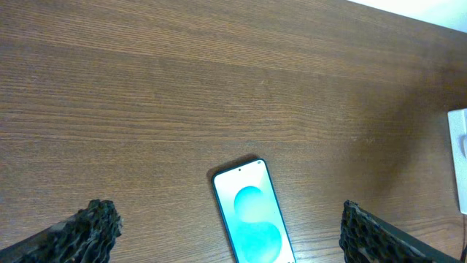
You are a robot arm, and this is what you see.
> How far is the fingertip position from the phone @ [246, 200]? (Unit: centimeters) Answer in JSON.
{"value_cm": 20.9}
